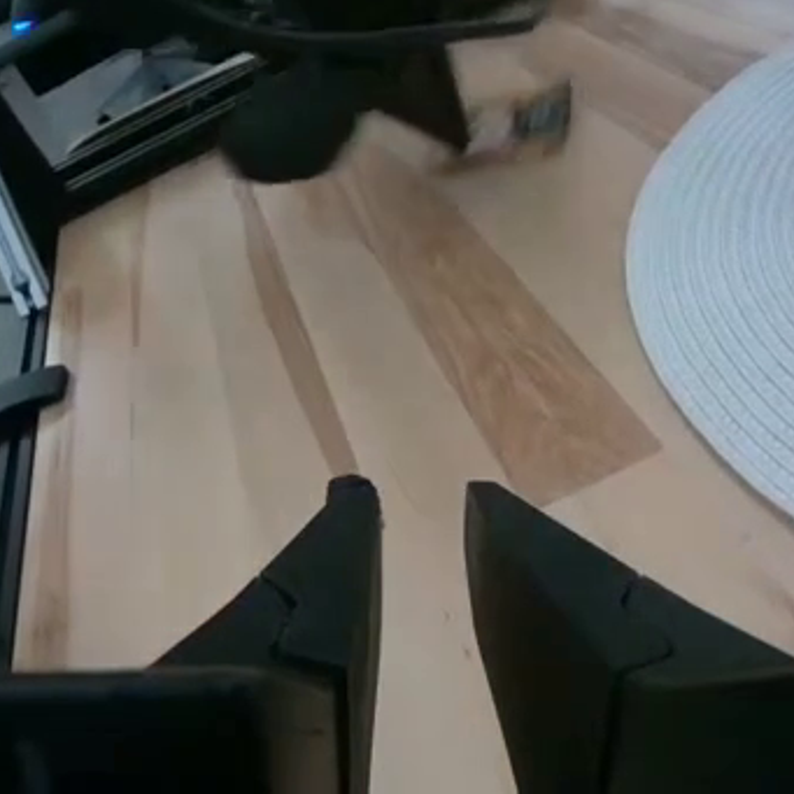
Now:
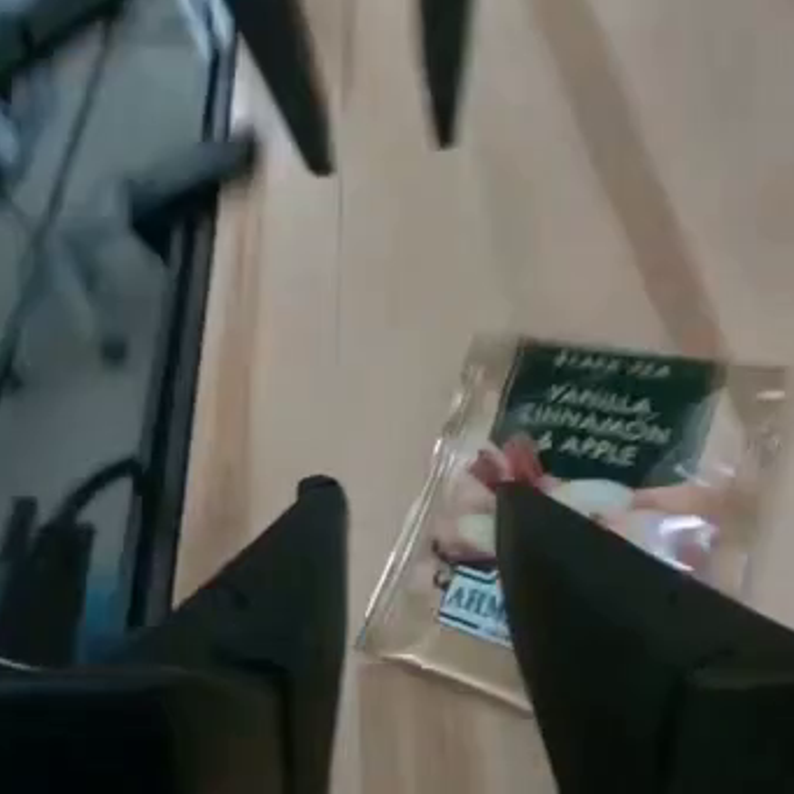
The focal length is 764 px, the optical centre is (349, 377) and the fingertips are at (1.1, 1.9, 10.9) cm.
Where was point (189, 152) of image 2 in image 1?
[15, 380]
